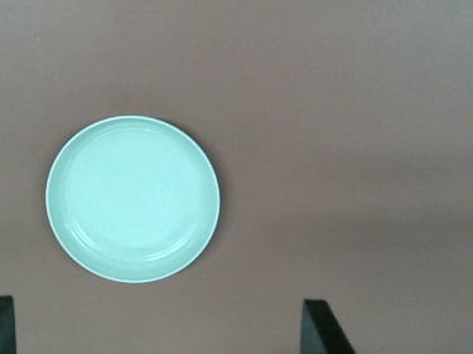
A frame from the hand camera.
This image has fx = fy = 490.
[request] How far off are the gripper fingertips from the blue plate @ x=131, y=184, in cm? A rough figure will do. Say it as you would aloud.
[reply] forty-one centimetres
